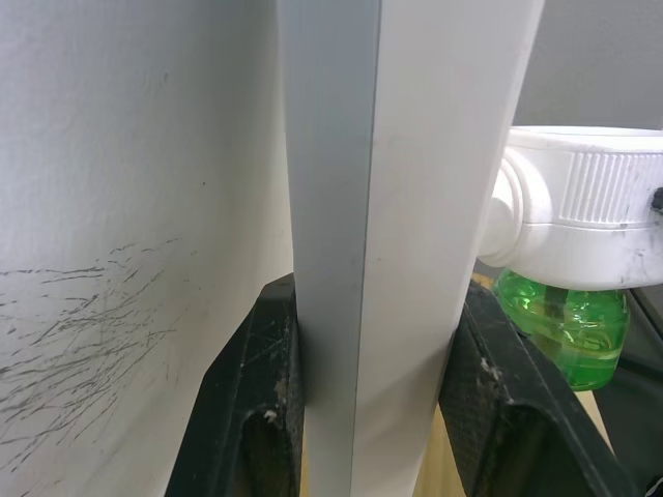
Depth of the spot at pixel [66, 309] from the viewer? That's 81 millimeters.
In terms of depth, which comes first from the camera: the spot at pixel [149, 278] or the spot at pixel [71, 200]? The spot at pixel [71, 200] sits closer.
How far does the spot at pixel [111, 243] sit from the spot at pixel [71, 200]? It's about 14 millimeters.
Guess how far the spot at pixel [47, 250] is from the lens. Its depth is about 74 millimeters.
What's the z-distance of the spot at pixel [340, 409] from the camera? About 79 millimeters.
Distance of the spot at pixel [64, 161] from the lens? That's 73 millimeters.
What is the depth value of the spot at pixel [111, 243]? Approximately 88 millimeters.
